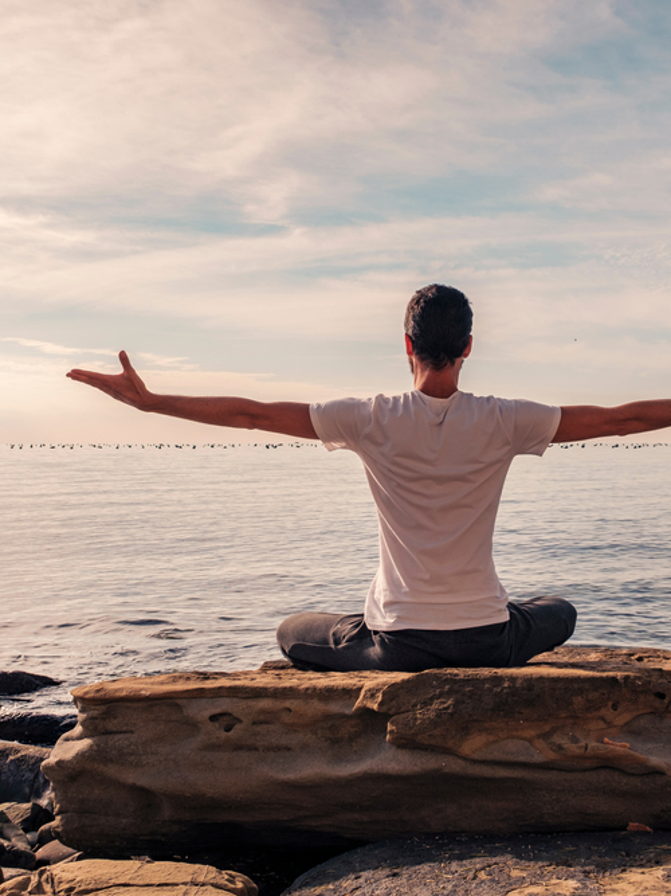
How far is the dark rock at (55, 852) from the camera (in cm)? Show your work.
Endpoints: (35, 862), (81, 852)
Physical size ≈ 30.7 cm
Apparent size = √((81 − 35)² + (862 − 852)²) = 47 px
Focal length ≈ 830 px
Distance = focal length × physical size ÷ apparent size = 830 × 30.7 ÷ 47 = 542.1 cm
